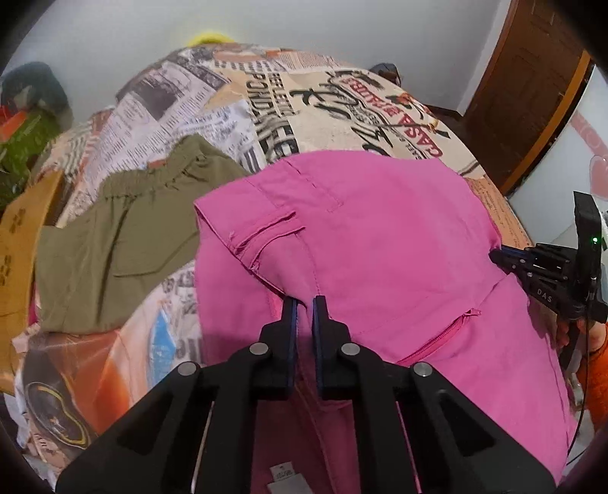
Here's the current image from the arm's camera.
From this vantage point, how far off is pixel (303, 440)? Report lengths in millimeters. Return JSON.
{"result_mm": 89}
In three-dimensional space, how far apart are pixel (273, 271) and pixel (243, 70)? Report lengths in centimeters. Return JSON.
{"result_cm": 44.5}
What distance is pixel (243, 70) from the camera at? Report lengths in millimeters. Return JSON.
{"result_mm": 359}
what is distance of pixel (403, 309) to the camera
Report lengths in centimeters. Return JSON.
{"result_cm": 12.7}
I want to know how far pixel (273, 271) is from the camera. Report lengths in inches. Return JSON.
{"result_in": 5.0}
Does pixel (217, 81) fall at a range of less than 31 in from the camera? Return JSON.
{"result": true}
